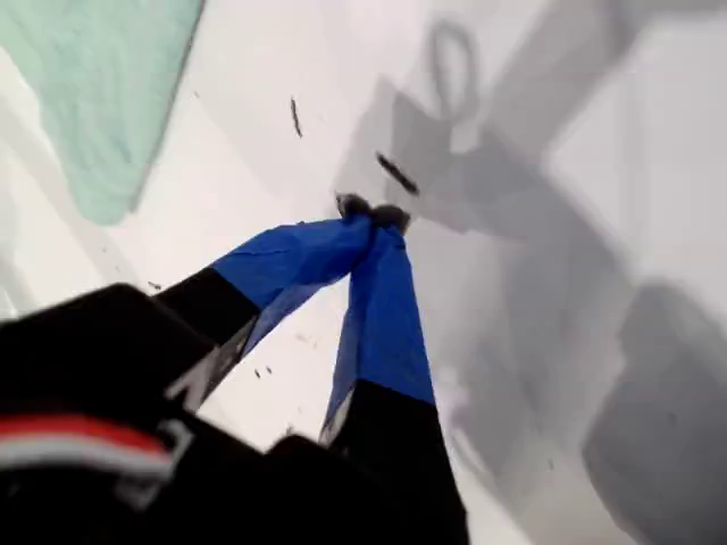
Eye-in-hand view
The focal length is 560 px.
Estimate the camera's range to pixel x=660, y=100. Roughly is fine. 4 inches.
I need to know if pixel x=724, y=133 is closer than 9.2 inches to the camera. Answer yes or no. Yes.
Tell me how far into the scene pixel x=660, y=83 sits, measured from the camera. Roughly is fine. 4 inches.
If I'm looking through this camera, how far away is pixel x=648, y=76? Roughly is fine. 4 inches.
